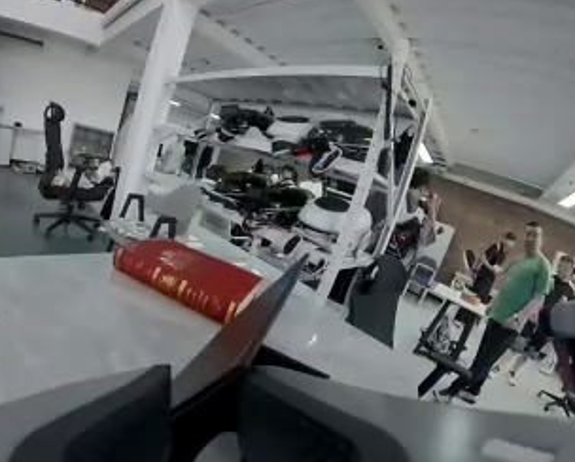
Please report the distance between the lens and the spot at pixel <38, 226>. Approx. 1.981 metres
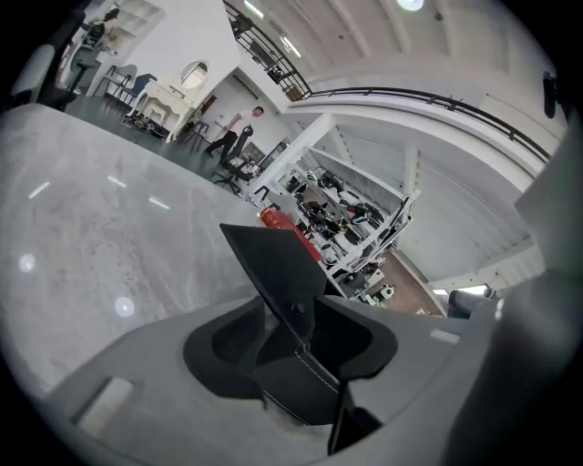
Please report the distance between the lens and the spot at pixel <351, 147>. Approx. 2.973 metres
